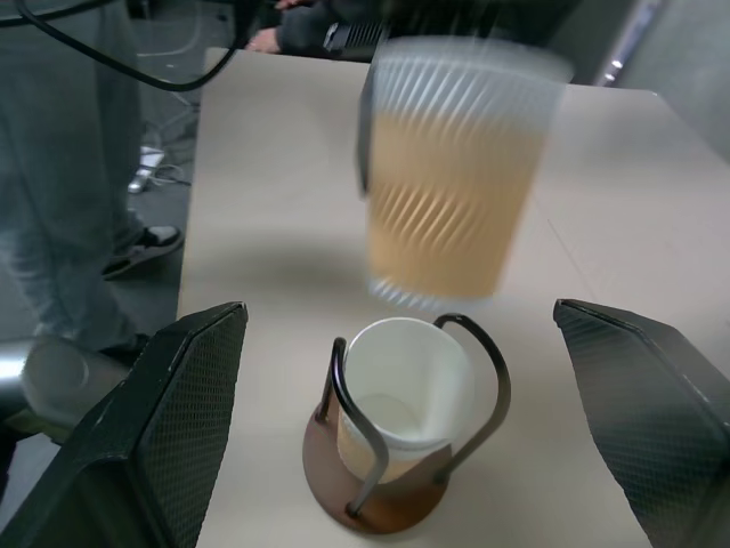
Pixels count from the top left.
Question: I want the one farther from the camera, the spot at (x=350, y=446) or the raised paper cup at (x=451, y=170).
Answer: The spot at (x=350, y=446)

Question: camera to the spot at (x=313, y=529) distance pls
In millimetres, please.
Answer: Approx. 278 mm

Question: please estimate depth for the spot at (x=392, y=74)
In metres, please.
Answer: Approx. 0.146 m

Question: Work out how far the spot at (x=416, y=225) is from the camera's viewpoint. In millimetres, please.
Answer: Approx. 162 mm

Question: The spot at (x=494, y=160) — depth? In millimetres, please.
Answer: Approx. 147 mm

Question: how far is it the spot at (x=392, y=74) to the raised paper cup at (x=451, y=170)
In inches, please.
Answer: Approx. 1.4 in

